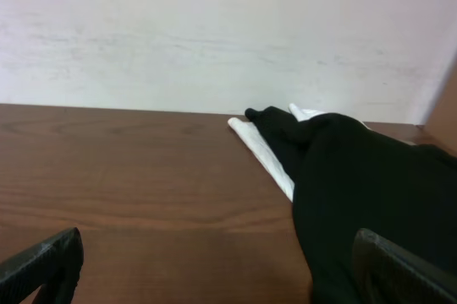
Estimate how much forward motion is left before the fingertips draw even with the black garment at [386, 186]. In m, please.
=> 0.248
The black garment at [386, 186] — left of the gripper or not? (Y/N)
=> N.
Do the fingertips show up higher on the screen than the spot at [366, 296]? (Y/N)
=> Y.
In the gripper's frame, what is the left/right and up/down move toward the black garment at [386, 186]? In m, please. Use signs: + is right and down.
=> 0.231, 0.127
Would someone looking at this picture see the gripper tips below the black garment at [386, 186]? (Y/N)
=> Y.
